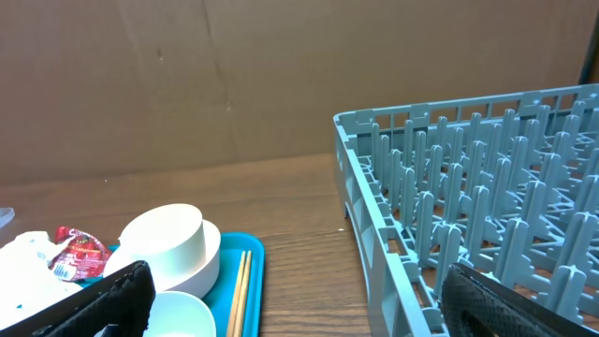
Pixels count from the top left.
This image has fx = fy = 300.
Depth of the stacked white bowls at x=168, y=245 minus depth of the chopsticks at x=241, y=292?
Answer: -4.4 centimeters
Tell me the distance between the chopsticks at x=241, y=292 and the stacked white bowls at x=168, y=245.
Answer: 9.4 centimeters
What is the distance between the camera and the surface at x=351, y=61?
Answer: 55.6 centimeters
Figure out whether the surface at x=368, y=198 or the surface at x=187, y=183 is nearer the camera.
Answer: the surface at x=368, y=198
